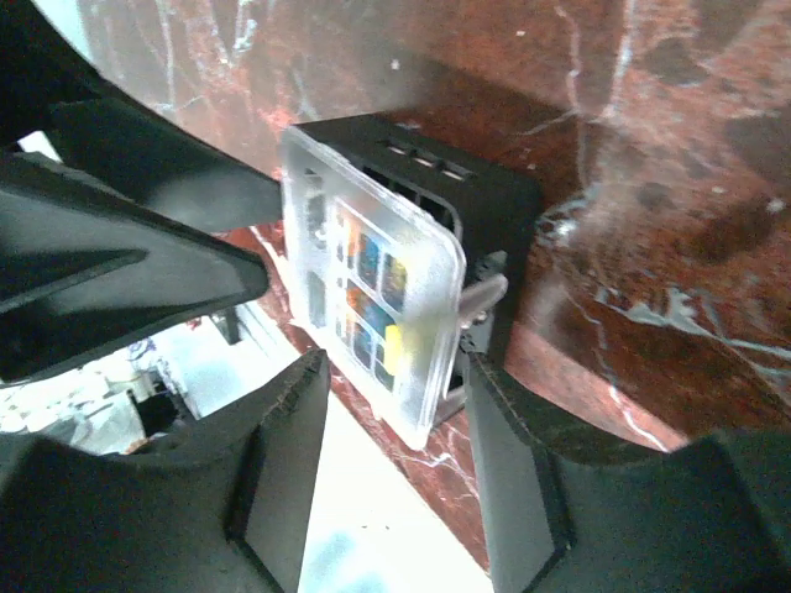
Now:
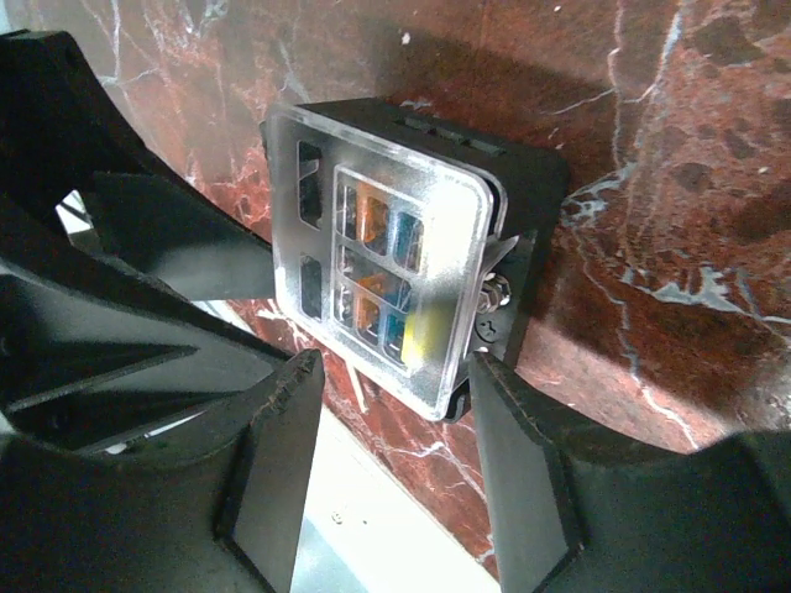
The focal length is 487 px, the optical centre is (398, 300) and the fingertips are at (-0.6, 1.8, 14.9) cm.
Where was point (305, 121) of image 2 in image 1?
[310, 150]
